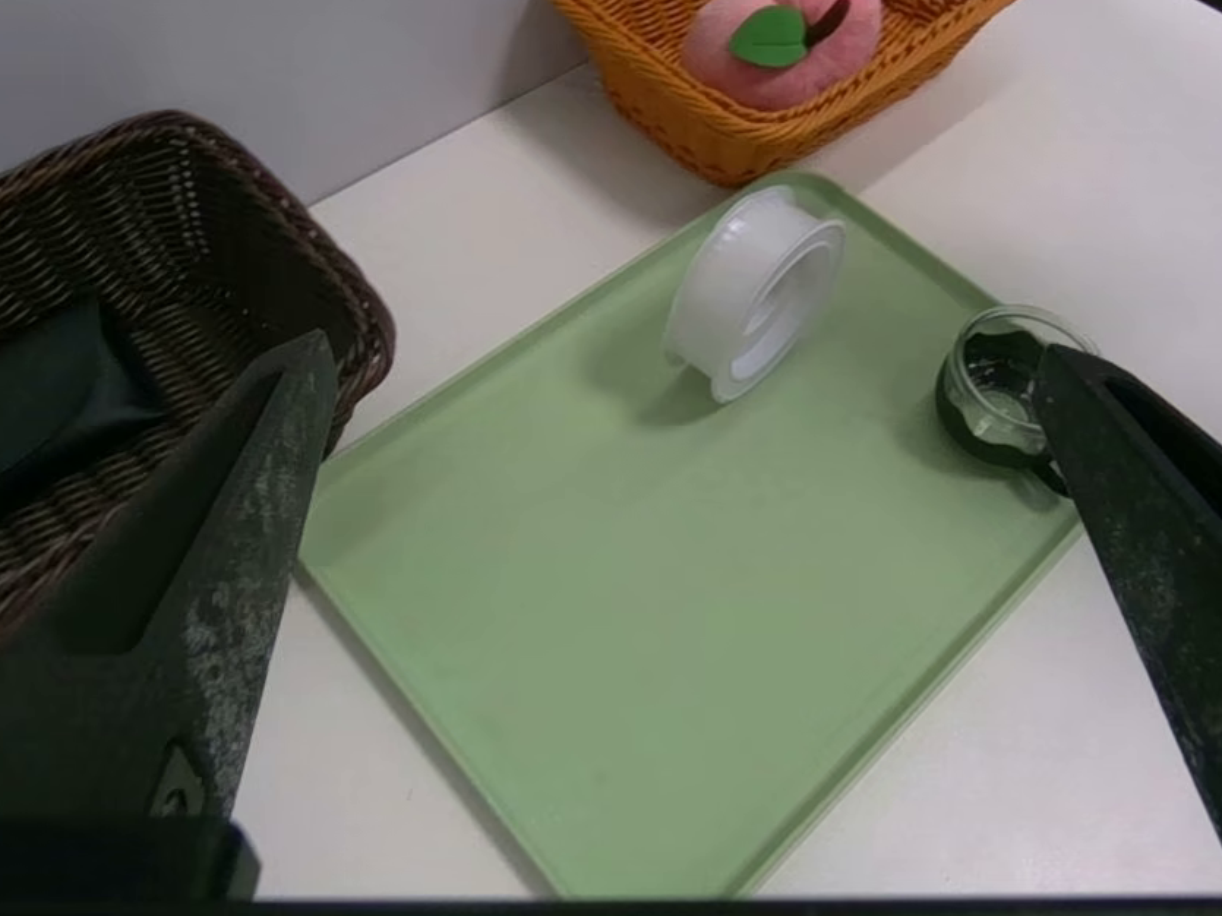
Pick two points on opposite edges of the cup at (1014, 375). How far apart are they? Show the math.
Actual size ≈ 8.5 cm
Edge pixels: (996, 464), (1029, 307)
Size in the image = √((1029 - 996)² + (464 - 307)²) = 160 px
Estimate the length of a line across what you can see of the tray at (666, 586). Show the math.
Actual size ≈ 27.2 cm
Edge pixels: (554, 313), (885, 740)
Size in the image = √((885 - 554)² + (740 - 313)²) = 540 px
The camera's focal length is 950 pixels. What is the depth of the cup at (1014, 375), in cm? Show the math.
Depth = focal length · actual size / size in the image = 950 · 8.5 / 160 = 50.5 cm
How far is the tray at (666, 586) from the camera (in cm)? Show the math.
Depth = focal length · actual size / size in the image = 950 · 27.2 / 540 = 47.9 cm
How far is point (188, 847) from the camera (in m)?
0.06
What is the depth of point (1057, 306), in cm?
55.1
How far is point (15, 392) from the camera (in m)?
0.43
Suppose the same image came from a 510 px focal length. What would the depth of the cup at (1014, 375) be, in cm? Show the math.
Depth = focal length · actual size / size in the image = 510 · 8.5 / 160 = 27.1 cm
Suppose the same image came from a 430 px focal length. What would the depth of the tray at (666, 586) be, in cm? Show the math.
Depth = focal length · actual size / size in the image = 430 · 27.2 / 540 = 21.7 cm
